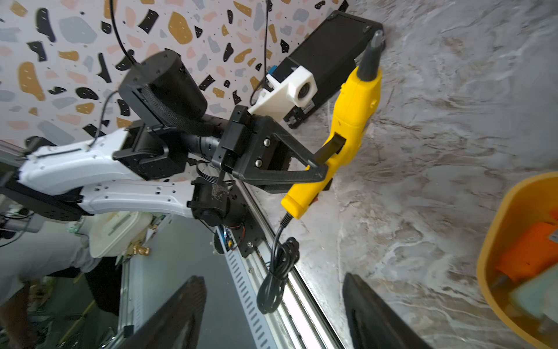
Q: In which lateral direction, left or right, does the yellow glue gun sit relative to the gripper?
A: right
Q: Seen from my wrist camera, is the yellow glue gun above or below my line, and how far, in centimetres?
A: up 6.7
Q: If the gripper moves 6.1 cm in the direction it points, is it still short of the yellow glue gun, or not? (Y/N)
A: Y
